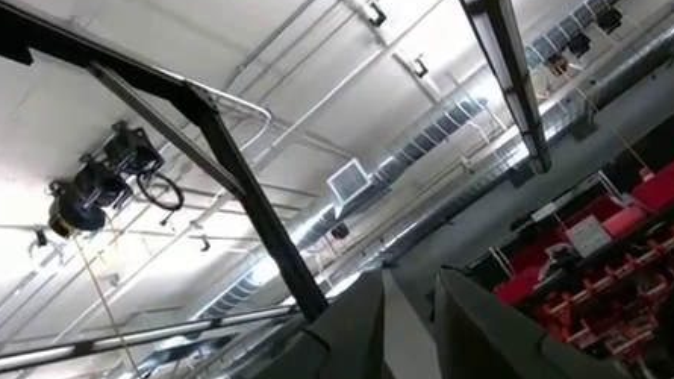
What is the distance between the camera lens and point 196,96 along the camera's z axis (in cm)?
86.6

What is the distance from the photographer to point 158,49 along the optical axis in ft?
7.66

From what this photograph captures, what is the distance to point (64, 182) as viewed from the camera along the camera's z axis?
2.64 m

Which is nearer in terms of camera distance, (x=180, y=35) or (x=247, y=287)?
(x=180, y=35)

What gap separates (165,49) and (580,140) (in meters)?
3.83

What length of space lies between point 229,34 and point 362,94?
1.22m

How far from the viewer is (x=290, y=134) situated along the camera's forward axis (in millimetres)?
3323

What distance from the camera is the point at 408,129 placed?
3.96 metres

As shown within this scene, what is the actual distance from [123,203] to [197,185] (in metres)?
0.67

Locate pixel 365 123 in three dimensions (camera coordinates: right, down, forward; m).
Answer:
(0.224, -0.499, 3.753)

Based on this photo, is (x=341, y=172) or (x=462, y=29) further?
(x=341, y=172)

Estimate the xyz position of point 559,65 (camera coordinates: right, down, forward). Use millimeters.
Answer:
(1927, -1066, 4174)

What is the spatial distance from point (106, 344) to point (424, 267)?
3153 mm

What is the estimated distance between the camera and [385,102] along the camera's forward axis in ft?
12.00

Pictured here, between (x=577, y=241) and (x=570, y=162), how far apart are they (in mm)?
2832

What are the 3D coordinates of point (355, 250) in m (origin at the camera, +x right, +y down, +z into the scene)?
(0.191, 0.631, 5.006)

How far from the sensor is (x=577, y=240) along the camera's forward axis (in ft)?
6.73

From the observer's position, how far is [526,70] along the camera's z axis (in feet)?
9.40

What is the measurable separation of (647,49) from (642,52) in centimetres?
4.0

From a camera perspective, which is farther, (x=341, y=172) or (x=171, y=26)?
(x=341, y=172)

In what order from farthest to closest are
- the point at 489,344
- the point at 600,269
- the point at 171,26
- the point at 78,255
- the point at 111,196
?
1. the point at 78,255
2. the point at 111,196
3. the point at 171,26
4. the point at 600,269
5. the point at 489,344

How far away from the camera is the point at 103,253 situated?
3.24 metres

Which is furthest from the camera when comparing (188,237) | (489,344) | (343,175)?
(343,175)
